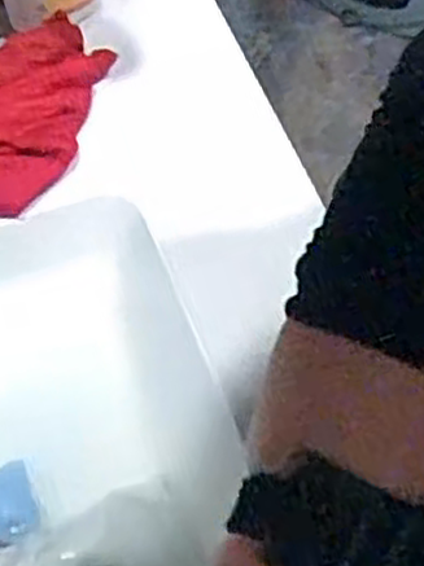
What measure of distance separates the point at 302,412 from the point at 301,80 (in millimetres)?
1328

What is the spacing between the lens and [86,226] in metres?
0.559

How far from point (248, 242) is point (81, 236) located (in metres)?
0.100

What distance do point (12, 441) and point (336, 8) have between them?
1.164 metres

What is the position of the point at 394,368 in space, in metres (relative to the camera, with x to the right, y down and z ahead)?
(0.060, 0.028, 0.317)

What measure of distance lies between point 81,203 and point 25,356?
113mm

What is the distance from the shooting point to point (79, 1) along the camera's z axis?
608mm

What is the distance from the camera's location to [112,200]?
21.84 inches

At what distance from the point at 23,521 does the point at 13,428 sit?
0.071 metres

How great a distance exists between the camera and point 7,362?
60.2cm

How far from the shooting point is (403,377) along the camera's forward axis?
0.318 meters

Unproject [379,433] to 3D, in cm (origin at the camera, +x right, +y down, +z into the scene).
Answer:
(5.5, 4.9, 31.8)

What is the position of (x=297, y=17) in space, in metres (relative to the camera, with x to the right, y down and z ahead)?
(0.153, -0.473, 1.656)

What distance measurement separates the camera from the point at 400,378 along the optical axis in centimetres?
31.8

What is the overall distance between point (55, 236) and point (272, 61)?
3.694ft

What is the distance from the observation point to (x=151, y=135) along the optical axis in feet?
1.953

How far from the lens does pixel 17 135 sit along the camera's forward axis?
21.63 inches

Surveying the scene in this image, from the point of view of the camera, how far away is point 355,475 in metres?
0.318
